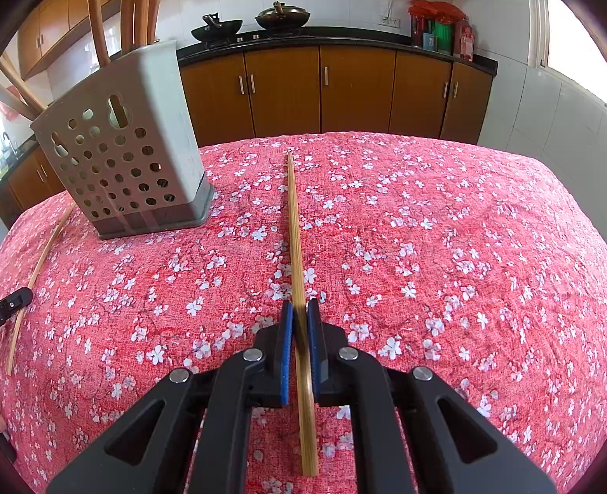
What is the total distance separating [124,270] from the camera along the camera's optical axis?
0.15 metres

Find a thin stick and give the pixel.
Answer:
(37, 271)

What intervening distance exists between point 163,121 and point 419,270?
189mm

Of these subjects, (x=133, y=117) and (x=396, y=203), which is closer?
(x=133, y=117)

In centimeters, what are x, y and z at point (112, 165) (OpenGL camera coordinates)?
(-13.8, 5.9, -12.5)

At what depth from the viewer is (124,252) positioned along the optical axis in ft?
0.53

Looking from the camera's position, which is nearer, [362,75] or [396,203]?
[396,203]

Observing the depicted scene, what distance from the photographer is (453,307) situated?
0.12 meters

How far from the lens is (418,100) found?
110.1 centimetres

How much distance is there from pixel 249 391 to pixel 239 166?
0.22 meters

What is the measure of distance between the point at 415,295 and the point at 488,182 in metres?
0.21

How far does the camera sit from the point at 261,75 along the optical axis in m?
0.98

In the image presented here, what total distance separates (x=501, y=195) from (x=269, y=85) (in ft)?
3.95

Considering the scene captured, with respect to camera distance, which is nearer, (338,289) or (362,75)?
(338,289)

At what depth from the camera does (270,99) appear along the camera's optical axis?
1.10 meters

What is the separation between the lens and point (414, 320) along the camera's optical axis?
0.399 ft

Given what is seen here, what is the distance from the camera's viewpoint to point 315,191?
0.20 meters

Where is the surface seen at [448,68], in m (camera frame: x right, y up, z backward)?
(0.848, 1.042, -0.909)
